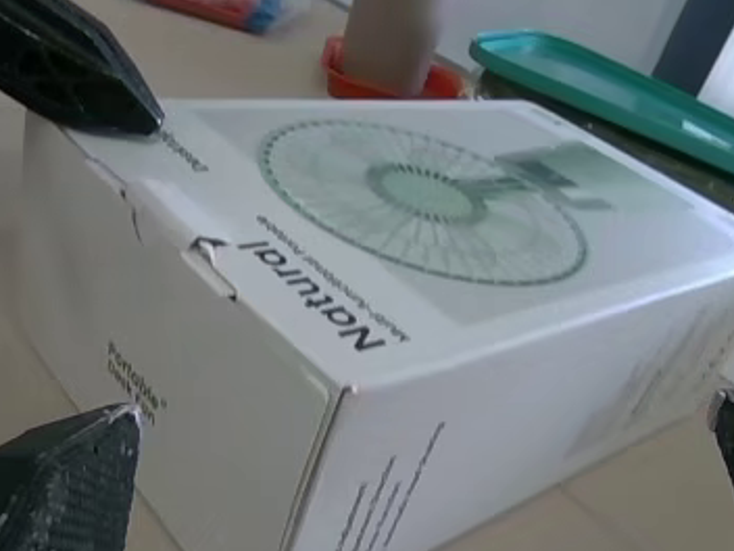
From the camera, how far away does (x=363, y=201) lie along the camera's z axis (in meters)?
0.257

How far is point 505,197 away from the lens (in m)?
0.297

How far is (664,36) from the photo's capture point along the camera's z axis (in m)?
0.763

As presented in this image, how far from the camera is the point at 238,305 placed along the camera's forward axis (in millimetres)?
189

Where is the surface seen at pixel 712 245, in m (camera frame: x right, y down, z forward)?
(0.129, -0.011, 0.308)

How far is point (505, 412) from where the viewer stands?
0.224m

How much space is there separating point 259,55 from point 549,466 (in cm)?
45.3

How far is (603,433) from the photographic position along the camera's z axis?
0.297m

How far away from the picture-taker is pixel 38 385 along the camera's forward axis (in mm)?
268

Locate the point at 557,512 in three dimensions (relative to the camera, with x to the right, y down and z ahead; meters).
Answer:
(0.067, 0.084, 0.283)

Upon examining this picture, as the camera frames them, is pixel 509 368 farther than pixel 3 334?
No

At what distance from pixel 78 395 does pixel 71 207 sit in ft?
0.198

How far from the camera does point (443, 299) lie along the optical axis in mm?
216

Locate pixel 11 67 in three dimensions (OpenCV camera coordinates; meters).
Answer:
(-0.098, -0.057, 0.229)

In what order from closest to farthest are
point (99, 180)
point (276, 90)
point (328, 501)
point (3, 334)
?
point (328, 501) < point (99, 180) < point (3, 334) < point (276, 90)

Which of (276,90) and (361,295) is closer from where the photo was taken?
(361,295)

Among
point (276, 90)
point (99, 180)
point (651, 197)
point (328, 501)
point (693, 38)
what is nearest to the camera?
point (328, 501)

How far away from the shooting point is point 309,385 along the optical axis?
173 millimetres

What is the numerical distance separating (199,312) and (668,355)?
178 millimetres

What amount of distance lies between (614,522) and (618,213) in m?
0.114

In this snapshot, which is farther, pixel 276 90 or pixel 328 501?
pixel 276 90

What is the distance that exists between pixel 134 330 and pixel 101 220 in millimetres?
32

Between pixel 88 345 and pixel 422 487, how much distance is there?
4.38 inches
